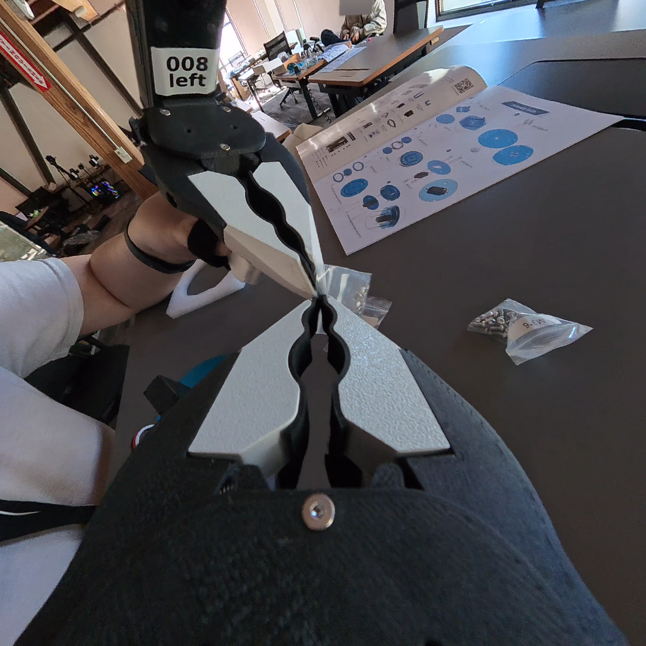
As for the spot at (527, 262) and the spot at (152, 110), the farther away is the spot at (527, 262).
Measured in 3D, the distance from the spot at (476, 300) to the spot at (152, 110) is 10.0 inches.
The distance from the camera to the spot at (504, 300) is 7.9 inches.
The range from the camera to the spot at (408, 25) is 94.9 inches.
